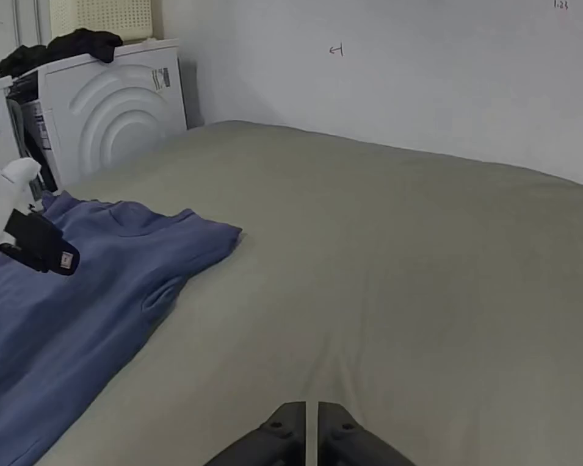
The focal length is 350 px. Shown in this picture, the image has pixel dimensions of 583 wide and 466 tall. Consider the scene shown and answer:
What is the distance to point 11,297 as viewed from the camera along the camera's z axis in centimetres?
40.0

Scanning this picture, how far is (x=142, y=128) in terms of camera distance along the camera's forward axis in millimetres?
1122

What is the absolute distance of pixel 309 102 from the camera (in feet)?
3.67

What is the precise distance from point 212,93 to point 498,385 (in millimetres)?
1383

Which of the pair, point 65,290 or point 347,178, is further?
point 347,178

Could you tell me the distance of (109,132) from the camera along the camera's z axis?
3.317ft

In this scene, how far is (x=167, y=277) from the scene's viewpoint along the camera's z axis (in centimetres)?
40.6

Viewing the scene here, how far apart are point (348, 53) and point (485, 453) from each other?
1.05 m

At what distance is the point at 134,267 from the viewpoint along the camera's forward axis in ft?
1.39

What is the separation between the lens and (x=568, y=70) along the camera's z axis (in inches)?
25.27

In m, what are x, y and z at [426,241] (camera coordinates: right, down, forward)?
(0.192, 0.011, 0.470)

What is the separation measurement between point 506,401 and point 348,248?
0.920 ft

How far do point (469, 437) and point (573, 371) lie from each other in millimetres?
143

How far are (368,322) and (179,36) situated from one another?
1427 mm

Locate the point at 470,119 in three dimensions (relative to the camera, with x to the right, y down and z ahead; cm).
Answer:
(49.5, -32.6, 85.3)

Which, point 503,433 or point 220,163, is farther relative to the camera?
point 220,163

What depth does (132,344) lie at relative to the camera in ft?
1.06

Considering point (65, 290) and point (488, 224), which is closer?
point (65, 290)

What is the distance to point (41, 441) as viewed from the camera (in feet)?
0.73

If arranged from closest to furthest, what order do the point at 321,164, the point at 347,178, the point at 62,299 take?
the point at 62,299, the point at 347,178, the point at 321,164

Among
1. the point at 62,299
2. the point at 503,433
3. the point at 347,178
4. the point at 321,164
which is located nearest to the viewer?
the point at 503,433

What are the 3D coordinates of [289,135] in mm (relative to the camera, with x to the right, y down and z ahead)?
(-10, -297, 1034)

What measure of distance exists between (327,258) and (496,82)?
74.3 cm
